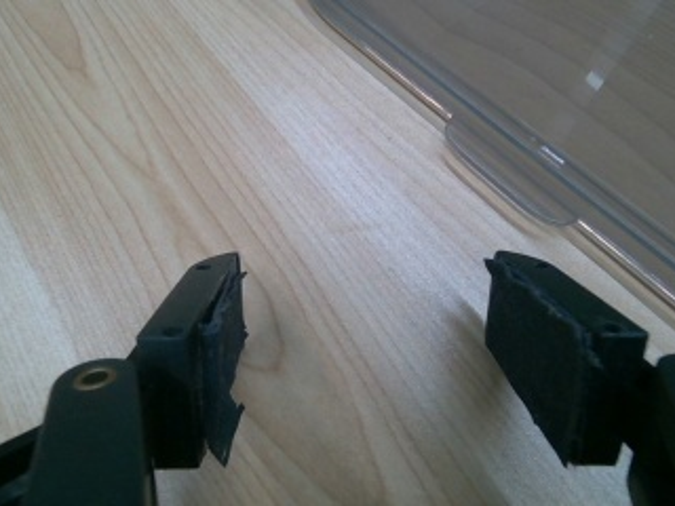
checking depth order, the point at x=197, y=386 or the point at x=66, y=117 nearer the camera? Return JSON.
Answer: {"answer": "point at x=197, y=386"}
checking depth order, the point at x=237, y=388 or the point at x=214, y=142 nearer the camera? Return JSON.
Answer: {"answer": "point at x=237, y=388"}
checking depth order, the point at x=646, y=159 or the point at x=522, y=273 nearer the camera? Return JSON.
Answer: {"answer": "point at x=522, y=273"}
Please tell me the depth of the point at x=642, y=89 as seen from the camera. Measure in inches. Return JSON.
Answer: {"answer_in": 5.6}
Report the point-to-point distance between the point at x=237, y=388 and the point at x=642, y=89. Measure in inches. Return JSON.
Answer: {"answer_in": 5.8}
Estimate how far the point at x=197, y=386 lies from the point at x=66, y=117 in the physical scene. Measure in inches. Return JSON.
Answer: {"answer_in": 4.5}
